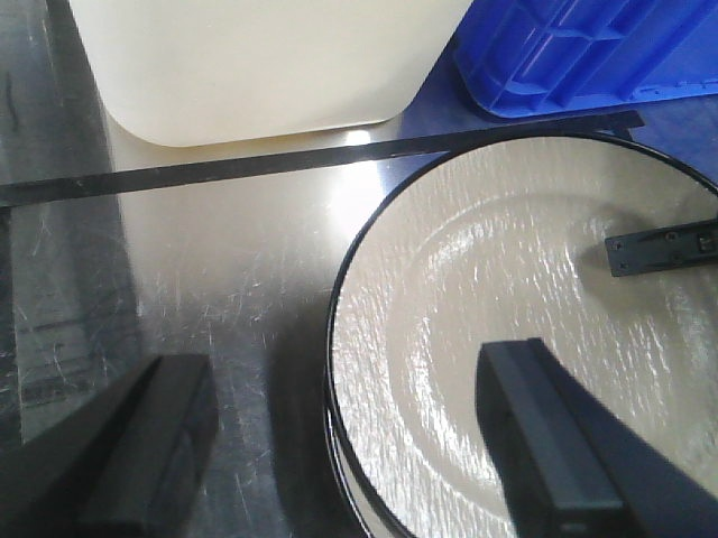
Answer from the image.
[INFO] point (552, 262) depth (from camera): 12 inches
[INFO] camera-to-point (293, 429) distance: 12 inches
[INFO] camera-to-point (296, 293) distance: 14 inches
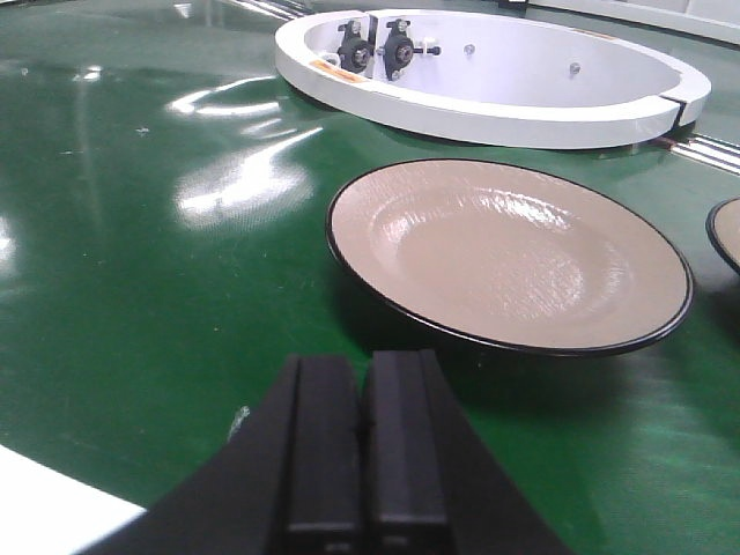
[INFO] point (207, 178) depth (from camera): 19 inches
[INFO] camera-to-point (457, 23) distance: 42 inches
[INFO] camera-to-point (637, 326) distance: 12 inches
